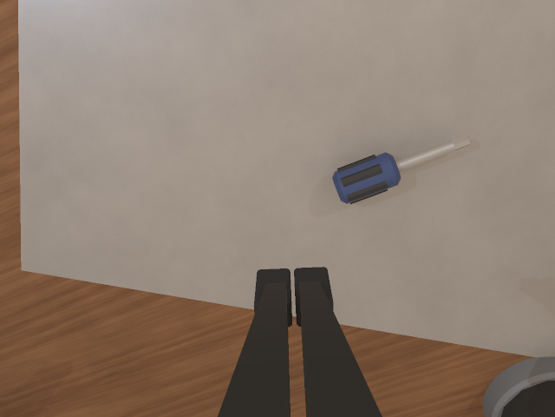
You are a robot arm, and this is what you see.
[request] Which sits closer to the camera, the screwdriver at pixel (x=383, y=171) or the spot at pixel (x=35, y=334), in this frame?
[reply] The screwdriver at pixel (x=383, y=171) is closer.
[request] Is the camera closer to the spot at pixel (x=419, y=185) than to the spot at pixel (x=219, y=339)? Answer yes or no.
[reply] Yes.
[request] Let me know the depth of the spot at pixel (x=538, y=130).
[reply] It's 31.1 cm away.
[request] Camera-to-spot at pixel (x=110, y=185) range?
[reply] Looks like 32.4 cm.
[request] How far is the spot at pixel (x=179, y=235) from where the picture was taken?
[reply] Its depth is about 34.1 cm.
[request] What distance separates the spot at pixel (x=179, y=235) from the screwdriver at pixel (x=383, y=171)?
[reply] They're about 14.8 cm apart.
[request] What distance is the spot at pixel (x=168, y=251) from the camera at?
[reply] 34.6 cm, roughly.
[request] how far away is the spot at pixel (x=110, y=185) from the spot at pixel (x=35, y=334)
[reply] Looks like 14.7 cm.
